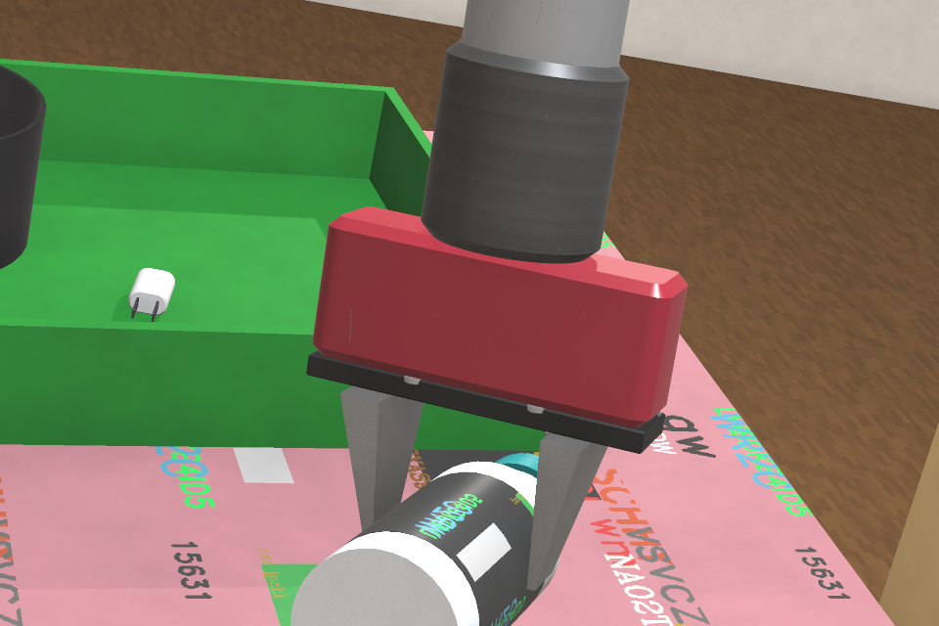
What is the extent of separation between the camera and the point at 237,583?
1.09m

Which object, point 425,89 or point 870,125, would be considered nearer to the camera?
point 425,89

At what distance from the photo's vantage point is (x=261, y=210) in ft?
4.96

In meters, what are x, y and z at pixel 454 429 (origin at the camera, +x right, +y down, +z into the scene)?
(-0.009, 0.070, 1.254)

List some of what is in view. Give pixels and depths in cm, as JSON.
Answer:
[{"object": "plug", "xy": [151, 291], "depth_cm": 132.9}]

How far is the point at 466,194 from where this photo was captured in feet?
1.72

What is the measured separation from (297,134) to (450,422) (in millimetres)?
391

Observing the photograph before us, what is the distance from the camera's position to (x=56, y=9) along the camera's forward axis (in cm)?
453.8

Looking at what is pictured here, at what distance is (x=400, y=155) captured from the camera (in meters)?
1.53

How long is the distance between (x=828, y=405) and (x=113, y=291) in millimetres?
2330

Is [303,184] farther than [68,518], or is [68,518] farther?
[303,184]

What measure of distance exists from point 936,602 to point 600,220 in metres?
2.39

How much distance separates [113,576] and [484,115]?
2.021 feet

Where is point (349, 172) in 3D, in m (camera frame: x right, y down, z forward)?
(-0.091, -0.106, 1.595)

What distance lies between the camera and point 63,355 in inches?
45.46

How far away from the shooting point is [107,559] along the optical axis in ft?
3.57

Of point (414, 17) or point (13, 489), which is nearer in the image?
point (13, 489)

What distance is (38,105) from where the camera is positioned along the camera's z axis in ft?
4.51
